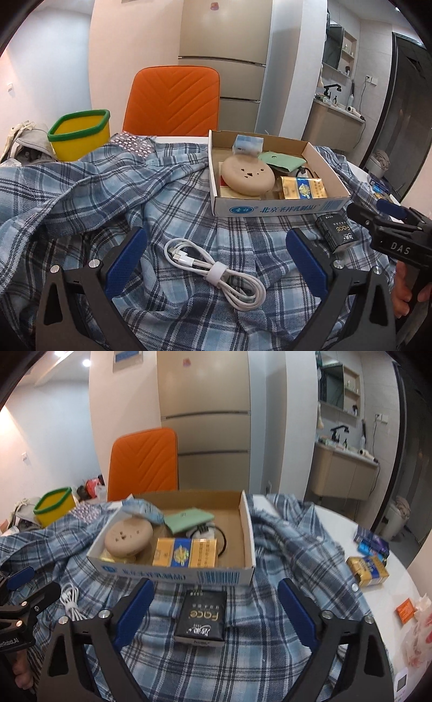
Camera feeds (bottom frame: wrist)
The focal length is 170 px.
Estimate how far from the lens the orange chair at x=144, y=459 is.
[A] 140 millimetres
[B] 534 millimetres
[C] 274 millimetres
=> B
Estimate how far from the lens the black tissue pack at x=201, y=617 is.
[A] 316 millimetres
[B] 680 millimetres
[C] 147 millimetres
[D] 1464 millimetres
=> C
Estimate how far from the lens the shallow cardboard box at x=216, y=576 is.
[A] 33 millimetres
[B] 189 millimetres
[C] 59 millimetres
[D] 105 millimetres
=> B
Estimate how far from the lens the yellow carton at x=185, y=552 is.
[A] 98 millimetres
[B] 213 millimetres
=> B
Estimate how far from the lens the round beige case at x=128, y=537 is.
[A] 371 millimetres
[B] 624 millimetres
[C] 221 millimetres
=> C
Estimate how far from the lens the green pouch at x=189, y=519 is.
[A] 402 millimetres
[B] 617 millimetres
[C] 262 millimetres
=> C
